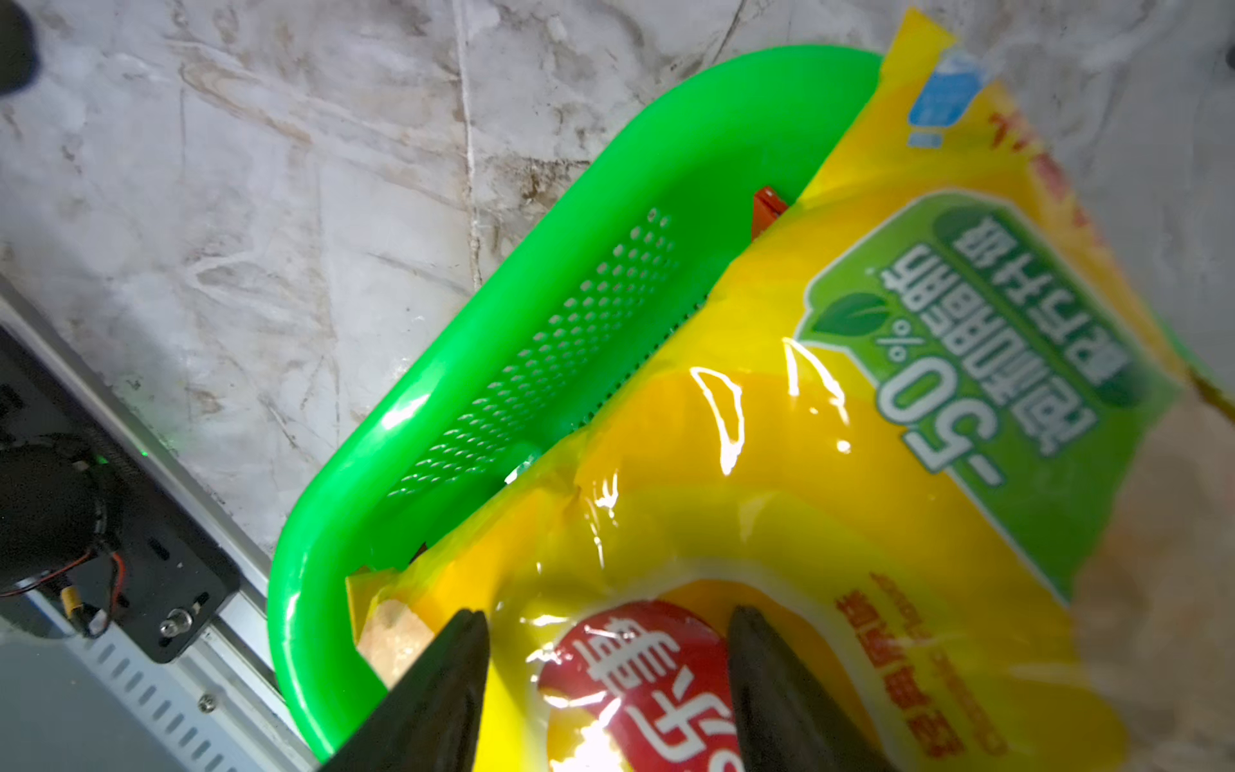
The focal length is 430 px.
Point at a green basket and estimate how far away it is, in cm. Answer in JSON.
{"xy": [615, 269], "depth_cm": 13.9}
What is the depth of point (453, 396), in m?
0.127
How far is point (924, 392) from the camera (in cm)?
7.7
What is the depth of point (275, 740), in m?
0.260
